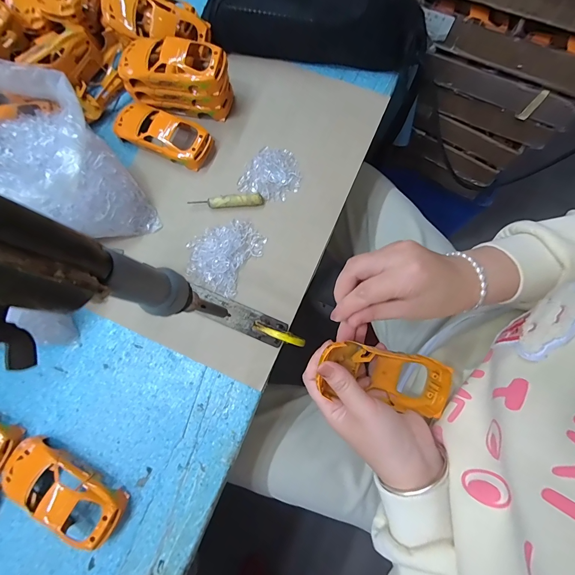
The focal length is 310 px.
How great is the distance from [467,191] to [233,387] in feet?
2.27

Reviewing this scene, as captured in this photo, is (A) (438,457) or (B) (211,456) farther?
(B) (211,456)

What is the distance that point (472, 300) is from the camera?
0.28m

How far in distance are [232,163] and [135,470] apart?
36.7 centimetres

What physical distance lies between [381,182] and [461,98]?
0.23 m

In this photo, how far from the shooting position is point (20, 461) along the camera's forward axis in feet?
1.03

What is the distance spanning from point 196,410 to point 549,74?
68.9cm

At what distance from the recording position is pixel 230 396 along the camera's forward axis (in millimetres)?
340

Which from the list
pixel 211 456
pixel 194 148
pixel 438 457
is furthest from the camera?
pixel 194 148

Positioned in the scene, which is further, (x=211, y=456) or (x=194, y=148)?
(x=194, y=148)

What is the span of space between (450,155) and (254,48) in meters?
0.45

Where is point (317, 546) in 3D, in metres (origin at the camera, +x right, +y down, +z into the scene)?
(0.099, 0.863, 1.044)

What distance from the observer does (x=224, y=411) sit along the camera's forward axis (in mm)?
337

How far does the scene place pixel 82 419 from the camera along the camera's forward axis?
0.34m

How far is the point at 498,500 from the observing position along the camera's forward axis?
0.736 ft

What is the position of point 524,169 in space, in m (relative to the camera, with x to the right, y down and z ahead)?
(0.460, -0.229, 0.610)

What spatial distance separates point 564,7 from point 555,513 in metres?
0.61

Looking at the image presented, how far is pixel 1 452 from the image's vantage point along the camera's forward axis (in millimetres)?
320

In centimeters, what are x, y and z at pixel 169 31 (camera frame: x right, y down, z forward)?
(-15.3, -33.1, 40.6)

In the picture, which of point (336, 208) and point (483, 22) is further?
point (483, 22)

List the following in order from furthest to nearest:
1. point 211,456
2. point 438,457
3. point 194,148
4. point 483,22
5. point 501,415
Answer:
point 483,22 > point 194,148 > point 211,456 > point 438,457 > point 501,415

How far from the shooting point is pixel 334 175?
15.44 inches

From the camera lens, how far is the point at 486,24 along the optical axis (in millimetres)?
486
